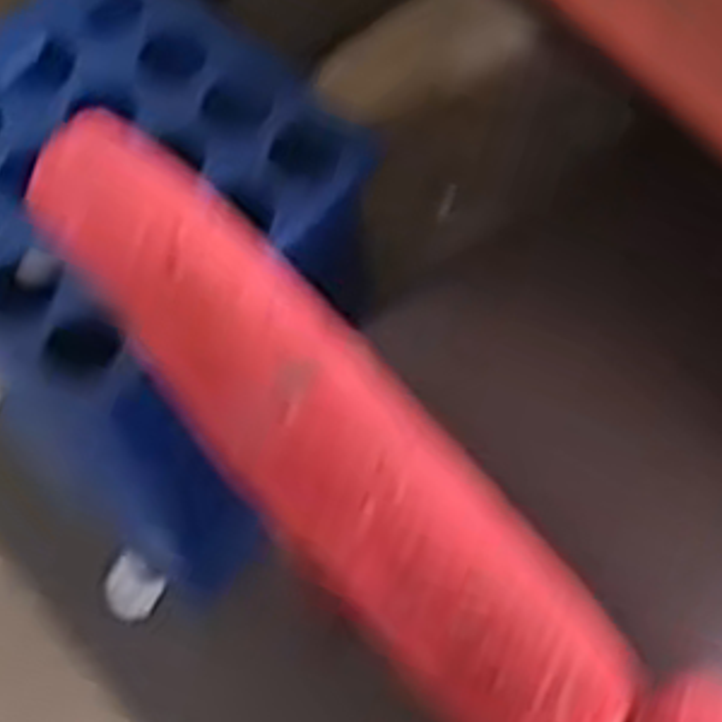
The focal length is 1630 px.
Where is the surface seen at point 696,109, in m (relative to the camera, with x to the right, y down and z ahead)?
(0.234, -0.175, 1.142)

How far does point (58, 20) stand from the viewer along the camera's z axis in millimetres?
1522

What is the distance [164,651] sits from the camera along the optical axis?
5.764 feet

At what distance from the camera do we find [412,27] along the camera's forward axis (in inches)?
73.66

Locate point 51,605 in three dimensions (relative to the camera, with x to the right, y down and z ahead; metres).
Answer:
(-0.339, 0.269, 1.796)

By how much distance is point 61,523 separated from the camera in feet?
5.935

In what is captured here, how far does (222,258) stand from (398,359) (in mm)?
483

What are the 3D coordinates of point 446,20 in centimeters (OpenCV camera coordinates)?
(9.8, -38.2, 187.1)

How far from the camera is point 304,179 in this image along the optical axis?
136.7 cm

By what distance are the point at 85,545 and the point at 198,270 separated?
3.168 feet

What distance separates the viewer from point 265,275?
2.927 feet

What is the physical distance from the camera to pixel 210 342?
0.880 metres

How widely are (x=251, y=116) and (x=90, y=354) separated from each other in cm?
26.5

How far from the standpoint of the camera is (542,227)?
1.330 m

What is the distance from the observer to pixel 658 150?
1268 mm

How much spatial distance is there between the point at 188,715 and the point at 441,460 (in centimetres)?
96.2
